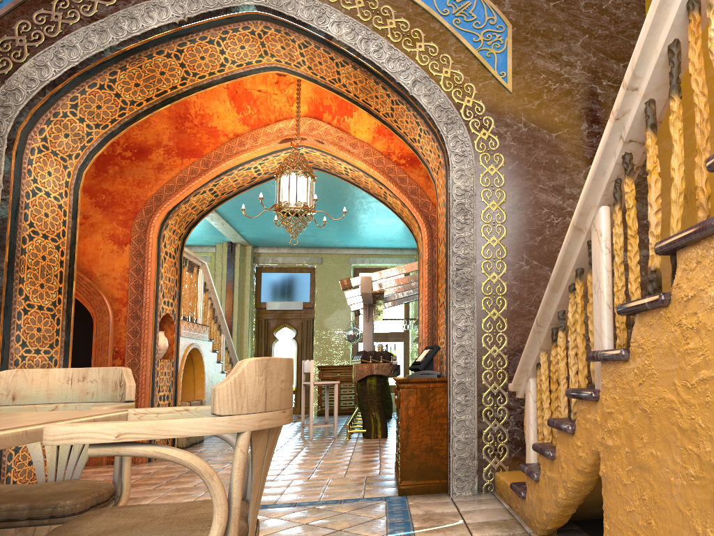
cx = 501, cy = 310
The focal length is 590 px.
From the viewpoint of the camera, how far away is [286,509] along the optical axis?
4.90 metres

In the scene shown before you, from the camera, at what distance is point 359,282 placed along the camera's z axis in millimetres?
9673

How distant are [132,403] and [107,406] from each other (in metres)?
0.26

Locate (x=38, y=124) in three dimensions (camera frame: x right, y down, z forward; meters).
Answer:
(-3.98, -1.59, 5.07)

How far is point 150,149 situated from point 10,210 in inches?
141

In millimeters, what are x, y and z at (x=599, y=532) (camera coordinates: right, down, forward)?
(700, 1505, 4039)

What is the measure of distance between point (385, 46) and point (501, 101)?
1.19 metres

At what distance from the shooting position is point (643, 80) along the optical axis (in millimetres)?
2487

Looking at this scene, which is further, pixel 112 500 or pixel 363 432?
pixel 363 432

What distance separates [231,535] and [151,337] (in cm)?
731

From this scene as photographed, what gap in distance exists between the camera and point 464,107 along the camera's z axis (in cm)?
566

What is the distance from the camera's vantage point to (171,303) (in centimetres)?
861

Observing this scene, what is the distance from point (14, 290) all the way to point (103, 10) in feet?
8.15

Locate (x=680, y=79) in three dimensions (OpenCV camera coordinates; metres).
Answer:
(0.69, -0.90, 2.31)

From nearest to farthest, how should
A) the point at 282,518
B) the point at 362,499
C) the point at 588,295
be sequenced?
the point at 588,295, the point at 282,518, the point at 362,499

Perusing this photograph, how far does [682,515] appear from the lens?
205 cm

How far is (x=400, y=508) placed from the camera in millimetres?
4821

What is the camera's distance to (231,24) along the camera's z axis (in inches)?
215

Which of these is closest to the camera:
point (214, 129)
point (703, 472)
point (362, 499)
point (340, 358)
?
point (703, 472)

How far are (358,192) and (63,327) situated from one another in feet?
20.0

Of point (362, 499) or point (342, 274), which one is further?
point (342, 274)

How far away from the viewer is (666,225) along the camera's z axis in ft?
18.6
